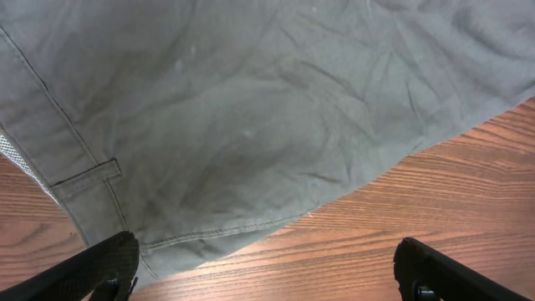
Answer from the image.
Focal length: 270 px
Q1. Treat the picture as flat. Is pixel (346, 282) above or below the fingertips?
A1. below

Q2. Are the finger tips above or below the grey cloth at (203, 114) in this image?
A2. below

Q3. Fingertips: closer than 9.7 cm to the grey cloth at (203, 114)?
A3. no

